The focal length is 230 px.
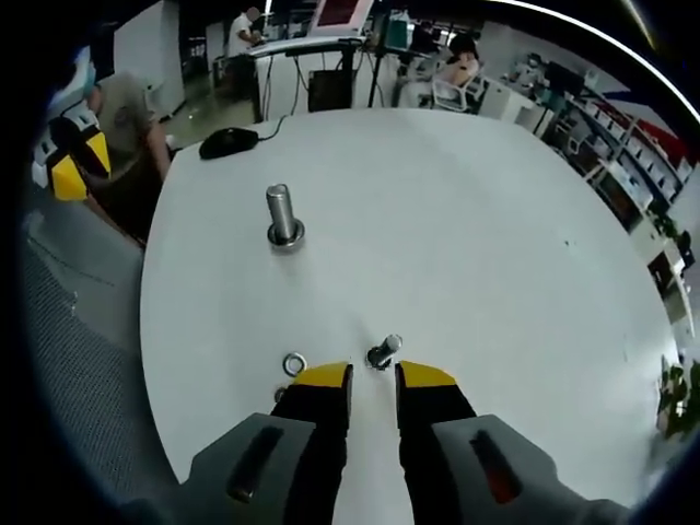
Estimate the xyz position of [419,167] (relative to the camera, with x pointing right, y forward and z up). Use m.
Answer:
(0.081, 0.330, 0.143)

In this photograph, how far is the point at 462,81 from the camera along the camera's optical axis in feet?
4.695

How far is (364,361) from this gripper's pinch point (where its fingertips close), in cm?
4.7

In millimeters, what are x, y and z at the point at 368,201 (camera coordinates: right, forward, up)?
(2, 269, 70)

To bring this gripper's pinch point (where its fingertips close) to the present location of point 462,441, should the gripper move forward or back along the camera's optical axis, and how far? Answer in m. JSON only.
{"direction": "back", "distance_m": 0.081}

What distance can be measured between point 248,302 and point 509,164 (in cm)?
53.5

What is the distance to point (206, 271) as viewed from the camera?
191 millimetres

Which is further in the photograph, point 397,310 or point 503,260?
point 503,260

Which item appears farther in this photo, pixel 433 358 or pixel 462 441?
pixel 433 358

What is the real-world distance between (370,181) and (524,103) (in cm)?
369.0

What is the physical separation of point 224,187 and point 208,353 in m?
0.221

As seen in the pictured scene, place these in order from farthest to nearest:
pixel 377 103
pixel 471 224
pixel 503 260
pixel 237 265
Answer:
pixel 377 103 → pixel 471 224 → pixel 503 260 → pixel 237 265

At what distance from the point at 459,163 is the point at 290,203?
0.316m

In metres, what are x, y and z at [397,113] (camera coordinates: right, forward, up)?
(0.074, 0.474, 0.357)

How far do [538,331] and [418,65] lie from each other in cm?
311.6

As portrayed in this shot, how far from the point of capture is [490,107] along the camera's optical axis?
236.1cm

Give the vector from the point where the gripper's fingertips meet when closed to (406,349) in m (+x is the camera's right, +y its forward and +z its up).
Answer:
(0.021, 0.048, -0.016)

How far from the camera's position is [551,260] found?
0.843 ft

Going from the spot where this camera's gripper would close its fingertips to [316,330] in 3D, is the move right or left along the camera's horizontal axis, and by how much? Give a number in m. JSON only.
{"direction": "left", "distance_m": 0.051}

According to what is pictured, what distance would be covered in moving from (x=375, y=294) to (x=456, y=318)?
3.06 inches

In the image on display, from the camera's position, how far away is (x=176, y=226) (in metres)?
0.217

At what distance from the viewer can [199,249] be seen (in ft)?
0.669

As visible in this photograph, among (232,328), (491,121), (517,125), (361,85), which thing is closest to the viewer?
(232,328)

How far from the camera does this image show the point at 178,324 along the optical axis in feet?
0.513

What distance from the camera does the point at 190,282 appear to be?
18.2 cm

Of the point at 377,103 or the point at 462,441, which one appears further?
the point at 377,103

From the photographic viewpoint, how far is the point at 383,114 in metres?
0.456
